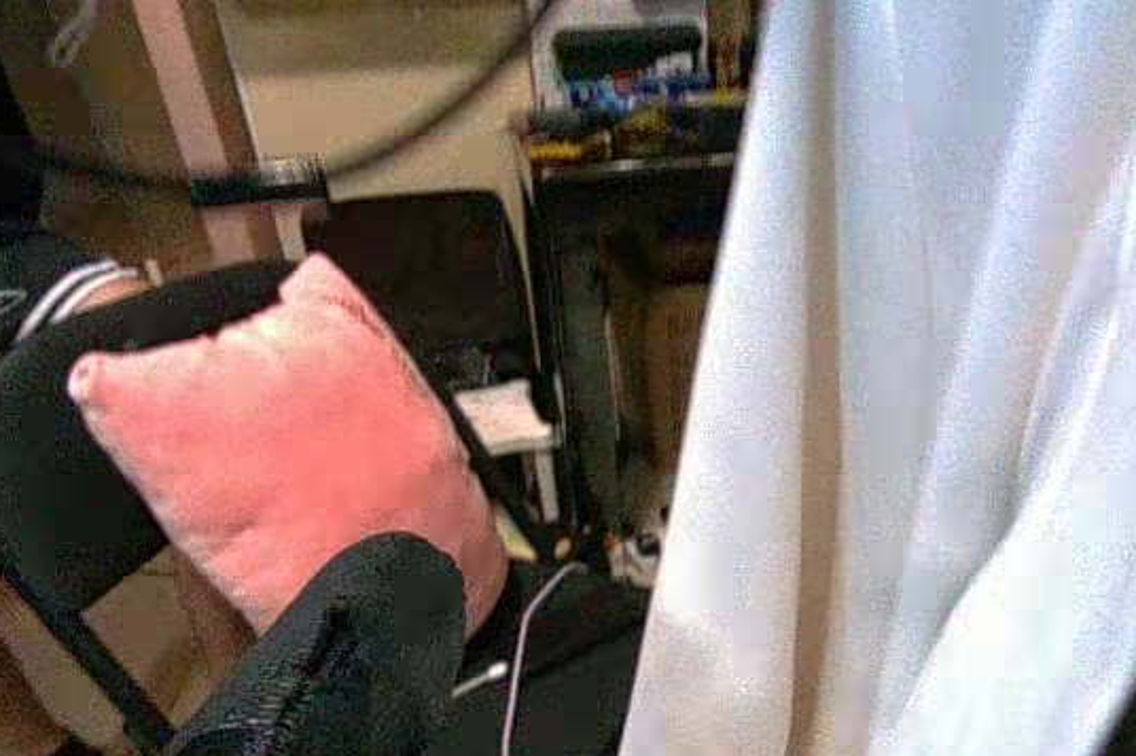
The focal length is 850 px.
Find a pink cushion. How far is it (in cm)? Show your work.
Location: (280, 439)
Endpoints: (190, 554), (429, 390)
Size in pixels = √((429 − 190)² + (554 − 390)²) = 290 px
Real size ≈ 24.9 cm
Depth = focal length × real size ÷ size in pixels = 850 × 24.9 ÷ 290 = 73.0 cm
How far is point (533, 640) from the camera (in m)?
0.876
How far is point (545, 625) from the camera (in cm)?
89.1
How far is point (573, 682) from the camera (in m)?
0.833
